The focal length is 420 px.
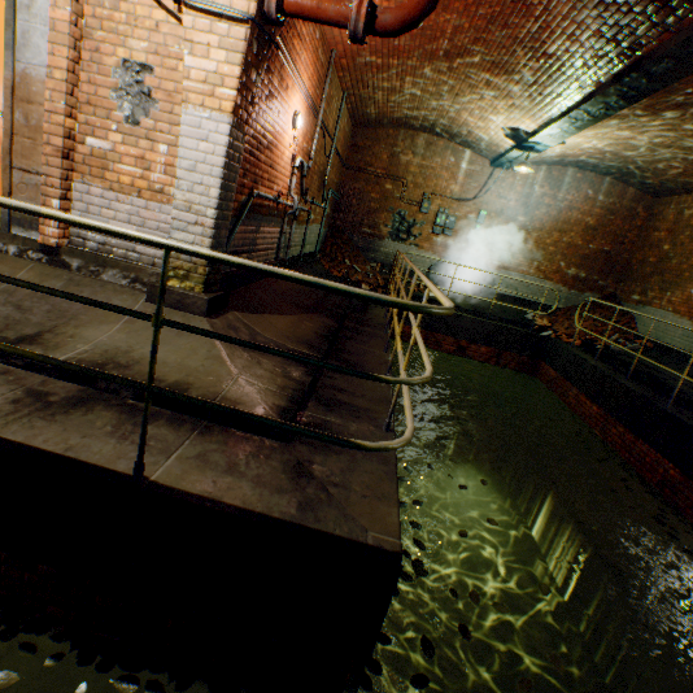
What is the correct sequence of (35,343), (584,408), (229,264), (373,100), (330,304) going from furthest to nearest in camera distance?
1. (373,100)
2. (584,408)
3. (330,304)
4. (35,343)
5. (229,264)

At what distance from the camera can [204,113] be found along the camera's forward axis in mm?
3634

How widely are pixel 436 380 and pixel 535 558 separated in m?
4.97

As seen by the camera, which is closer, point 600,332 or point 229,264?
point 229,264

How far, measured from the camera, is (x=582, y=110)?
7.06m

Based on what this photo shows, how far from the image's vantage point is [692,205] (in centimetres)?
1102

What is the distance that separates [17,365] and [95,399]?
0.73 meters

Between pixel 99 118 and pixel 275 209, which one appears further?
pixel 275 209

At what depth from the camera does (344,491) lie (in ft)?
8.71

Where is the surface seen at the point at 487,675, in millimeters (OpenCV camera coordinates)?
(2370, 5588, 7232)

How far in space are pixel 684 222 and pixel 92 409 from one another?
13.9 meters

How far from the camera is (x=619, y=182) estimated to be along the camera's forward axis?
12.7m

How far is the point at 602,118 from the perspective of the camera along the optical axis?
7182mm

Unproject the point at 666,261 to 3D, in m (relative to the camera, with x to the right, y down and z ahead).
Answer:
(8.53, -2.28, 11.44)

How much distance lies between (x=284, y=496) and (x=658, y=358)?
11.0 meters

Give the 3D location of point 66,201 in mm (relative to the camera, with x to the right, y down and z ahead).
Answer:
(-2840, -1465, 4073)

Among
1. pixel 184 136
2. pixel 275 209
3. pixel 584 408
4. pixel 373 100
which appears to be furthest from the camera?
pixel 373 100

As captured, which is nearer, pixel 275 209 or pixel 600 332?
pixel 275 209

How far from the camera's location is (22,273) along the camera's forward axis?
4031 mm

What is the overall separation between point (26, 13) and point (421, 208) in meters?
10.9

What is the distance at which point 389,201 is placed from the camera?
13.3 meters

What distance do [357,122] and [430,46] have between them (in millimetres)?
5465

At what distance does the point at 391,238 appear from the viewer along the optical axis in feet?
44.7
